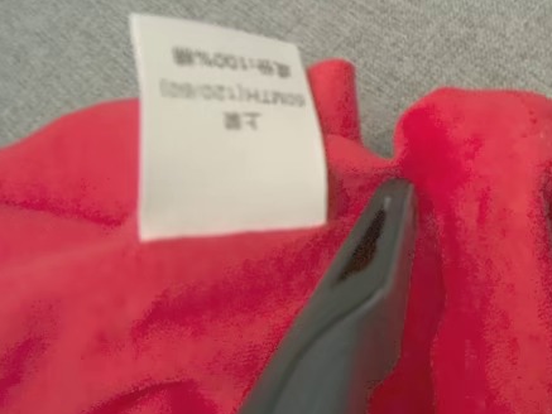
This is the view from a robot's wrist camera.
Estimate how far from the lens the point at (378, 278) is. (in centimeters)
Answer:
About 8.7 cm.
Estimate how far from the lens the point at (113, 35) is. (in centimeters)
Answer:
About 15.7 cm.
Estimate how far from the lens the point at (354, 269) is. (in centimeters)
Answer:
About 9.3 cm.
Estimate how far from the lens the point at (82, 46) is. (in centimeters)
Answer:
About 16.0 cm.
